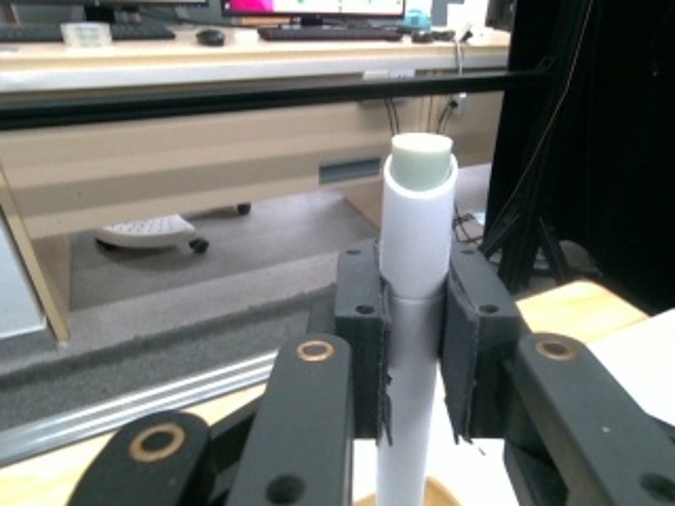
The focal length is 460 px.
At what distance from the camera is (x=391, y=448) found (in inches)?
4.71

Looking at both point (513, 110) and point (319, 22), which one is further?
point (319, 22)

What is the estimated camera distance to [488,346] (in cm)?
7.7

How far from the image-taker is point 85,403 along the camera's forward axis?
1.16 meters

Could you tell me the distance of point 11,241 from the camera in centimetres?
113.7

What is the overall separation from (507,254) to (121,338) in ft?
4.00

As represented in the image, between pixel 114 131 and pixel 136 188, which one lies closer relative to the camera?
pixel 114 131

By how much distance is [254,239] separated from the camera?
6.060 feet

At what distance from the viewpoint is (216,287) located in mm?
1570

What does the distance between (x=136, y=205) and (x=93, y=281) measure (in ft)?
1.64

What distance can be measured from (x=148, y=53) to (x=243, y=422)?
3.980 feet

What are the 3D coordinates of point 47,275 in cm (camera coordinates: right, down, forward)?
(-78.2, 6.0, 126.9)

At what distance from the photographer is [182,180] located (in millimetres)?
1272

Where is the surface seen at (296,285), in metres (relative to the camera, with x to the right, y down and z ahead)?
(-0.138, 0.112, 1.582)

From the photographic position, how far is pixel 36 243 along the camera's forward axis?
1229 millimetres

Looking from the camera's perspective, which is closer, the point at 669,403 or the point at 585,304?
the point at 669,403

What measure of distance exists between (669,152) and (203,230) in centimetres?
162.3
